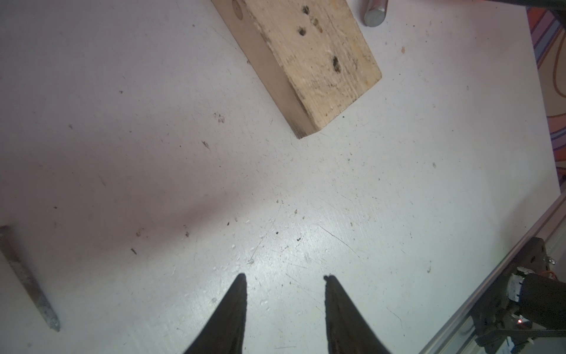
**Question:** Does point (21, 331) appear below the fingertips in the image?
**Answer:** yes

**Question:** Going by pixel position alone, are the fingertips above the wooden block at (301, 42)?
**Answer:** no

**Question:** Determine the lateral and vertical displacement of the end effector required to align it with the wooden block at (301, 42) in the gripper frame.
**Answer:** 1.3 cm right, then 10.3 cm up

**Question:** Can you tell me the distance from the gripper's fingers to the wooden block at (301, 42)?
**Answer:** 14.8 cm

